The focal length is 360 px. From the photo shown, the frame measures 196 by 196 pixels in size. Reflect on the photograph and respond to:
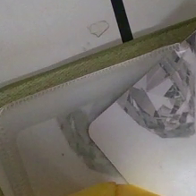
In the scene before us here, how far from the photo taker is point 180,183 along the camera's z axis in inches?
4.02

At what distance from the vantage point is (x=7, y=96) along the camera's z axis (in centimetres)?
9.3

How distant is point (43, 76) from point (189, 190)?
5.3 cm

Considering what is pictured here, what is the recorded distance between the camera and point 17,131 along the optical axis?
94 mm

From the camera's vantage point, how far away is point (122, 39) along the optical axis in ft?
0.353

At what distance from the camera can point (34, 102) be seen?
0.096 m

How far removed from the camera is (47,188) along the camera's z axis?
0.095 meters

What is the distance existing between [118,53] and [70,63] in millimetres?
15

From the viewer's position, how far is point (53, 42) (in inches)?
3.92

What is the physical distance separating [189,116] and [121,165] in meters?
0.025

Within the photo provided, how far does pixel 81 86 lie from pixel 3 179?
1.27 inches

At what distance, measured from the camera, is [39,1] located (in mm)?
98

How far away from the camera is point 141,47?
107 mm

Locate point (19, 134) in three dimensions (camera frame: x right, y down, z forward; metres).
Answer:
(-0.021, 0.009, 0.095)

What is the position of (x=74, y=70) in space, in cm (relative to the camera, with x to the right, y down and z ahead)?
(-0.6, -0.8, 10.0)

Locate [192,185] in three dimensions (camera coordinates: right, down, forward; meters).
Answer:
(0.028, 0.025, 0.103)
